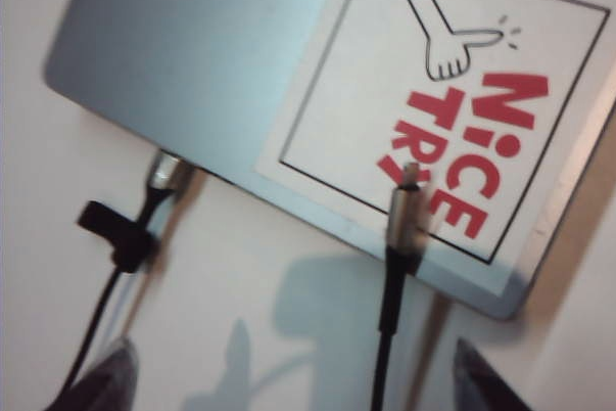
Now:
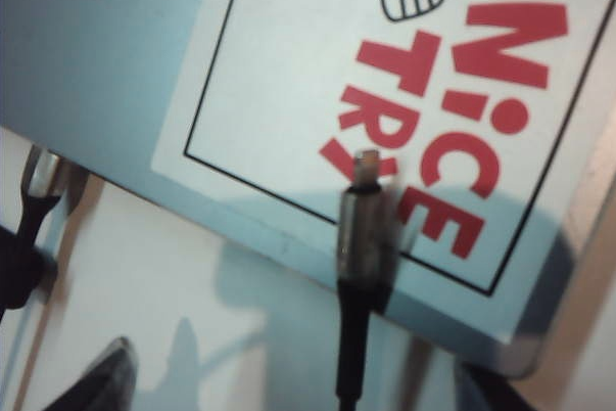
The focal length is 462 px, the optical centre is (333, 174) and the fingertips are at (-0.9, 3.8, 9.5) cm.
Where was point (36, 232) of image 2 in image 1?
[148, 217]
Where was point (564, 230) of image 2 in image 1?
[540, 221]
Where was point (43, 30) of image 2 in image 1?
[177, 69]
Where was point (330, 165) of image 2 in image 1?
[384, 173]
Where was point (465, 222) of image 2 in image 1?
[474, 214]
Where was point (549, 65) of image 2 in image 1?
[535, 114]
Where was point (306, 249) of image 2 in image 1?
[364, 230]
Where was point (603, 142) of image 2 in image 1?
[568, 164]
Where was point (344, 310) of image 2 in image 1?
[388, 268]
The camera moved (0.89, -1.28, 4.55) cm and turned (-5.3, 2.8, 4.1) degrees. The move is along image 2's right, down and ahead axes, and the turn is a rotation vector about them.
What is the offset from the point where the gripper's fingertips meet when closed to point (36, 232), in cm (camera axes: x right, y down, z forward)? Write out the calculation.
In image 1: (148, 217)
Lens distortion: small
Without the rotation = (148, 217) rotated by (5.3, -2.8, -4.1) degrees = (125, 189)
Shift in x = 125 - 36 = 89 px
Pixels from centre = 125 - 333 = -208 px
Depth = (focal length * move right - pixels from centre * move ahead) / shift = (462 * 0.89 - (-208) * 4.55) / 89 = (411.18 - (-946.4)) / 89 = 1357.58 / 89 = 15.3 cm
Right of the camera = (x - centre x) * depth / focal length = (36 - 333) * 15.3 / 462 = -9.8 cm
Down from the camera = (y - centre y) * depth / focal length = (232 - 174) * 15.3 / 462 = 1.9 cm
Offset = (right, down, depth) - fingertips = (-9.8, 1.9, 15.3) - (-0.9, 3.8, 9.5) = (-8.9, -1.9, 5.8) cm
Between the fingers? no
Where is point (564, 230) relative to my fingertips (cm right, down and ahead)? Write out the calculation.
In image 1: (540, 221)
Lens distortion: small
Without the rotation = (540, 221) rotated by (5.3, -2.8, -4.1) degrees = (514, 164)
Shift in y = 164 - 230 = -66 px
Pixels from centre = 164 - 174 = -10 px
Depth = (focal length * move down - pixels from centre * move ahead) / shift = (462 * (-1.28) - (-10) * 4.55) / (-66) = (-591.36 - (-45.5)) / (-66) = -545.86 / (-66) = 8.3 cm
Right of the camera = (x - centre x) * depth / focal length = (564 - 333) * 8.3 / 462 = 4.2 cm
Down from the camera = (y - centre y) * depth / focal length = (230 - 174) * 8.3 / 462 = 1.0 cm
Offset = (right, down, depth) - fingertips = (4.2, 1.0, 8.3) - (-0.9, 3.8, 9.5) = (5.1, -2.8, -1.2) cm
Between the fingers? no
